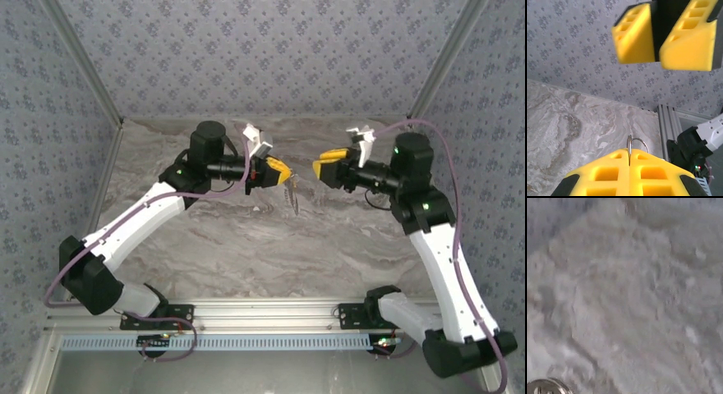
Query: Could you estimate how far point (x=683, y=250) is from the camera?
Result: 73.1 centimetres
Query: Range to point (x=572, y=343)?
Result: 63.8 centimetres
Query: Now find how far point (x=657, y=360) is from point (x=618, y=297).
Result: 15.4 centimetres
